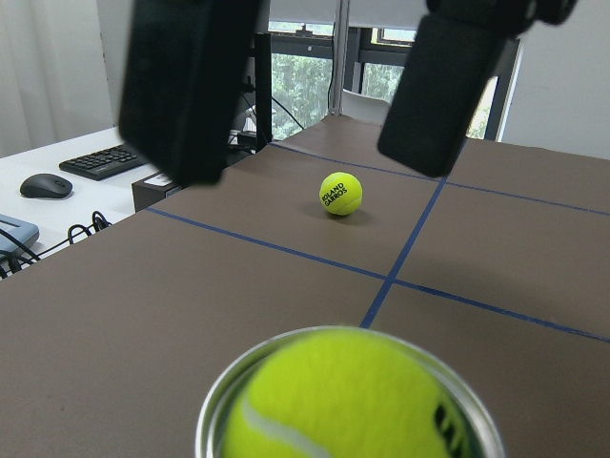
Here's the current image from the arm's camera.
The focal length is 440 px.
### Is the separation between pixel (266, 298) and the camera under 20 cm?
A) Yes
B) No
B) No

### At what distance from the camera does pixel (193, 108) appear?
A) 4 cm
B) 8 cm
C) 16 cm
B) 8 cm

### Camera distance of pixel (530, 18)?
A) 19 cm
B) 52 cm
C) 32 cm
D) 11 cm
D) 11 cm

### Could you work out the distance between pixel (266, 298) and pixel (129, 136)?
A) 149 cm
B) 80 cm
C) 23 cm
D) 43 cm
D) 43 cm

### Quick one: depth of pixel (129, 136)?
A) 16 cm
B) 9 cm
B) 9 cm

